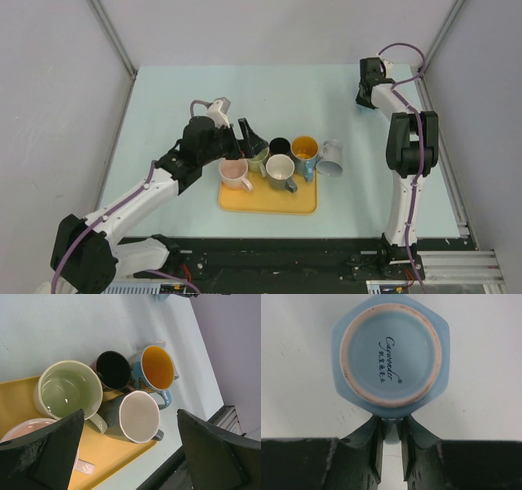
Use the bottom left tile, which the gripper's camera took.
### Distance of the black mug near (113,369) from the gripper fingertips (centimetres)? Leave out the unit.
16.2

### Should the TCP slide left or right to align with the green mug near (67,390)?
left

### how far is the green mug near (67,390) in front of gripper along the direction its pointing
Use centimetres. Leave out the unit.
10.8

